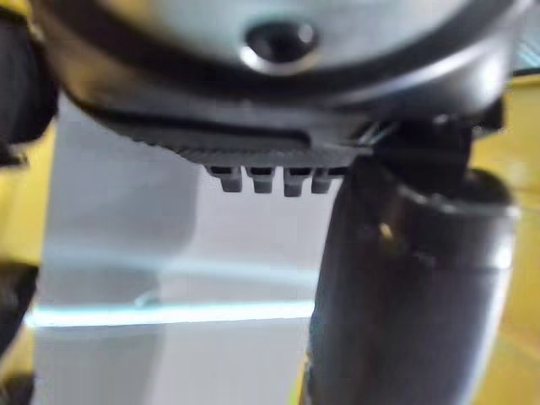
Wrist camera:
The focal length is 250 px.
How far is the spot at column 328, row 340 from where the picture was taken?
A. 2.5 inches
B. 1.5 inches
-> A. 2.5 inches
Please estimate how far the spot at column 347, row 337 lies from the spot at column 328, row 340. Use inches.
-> 0.3 inches
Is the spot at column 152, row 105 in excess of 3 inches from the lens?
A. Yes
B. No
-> B. No
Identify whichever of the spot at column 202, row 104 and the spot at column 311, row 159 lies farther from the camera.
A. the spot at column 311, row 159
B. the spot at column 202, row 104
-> A. the spot at column 311, row 159
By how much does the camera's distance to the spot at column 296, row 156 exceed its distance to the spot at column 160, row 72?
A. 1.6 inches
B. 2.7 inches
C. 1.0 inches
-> C. 1.0 inches
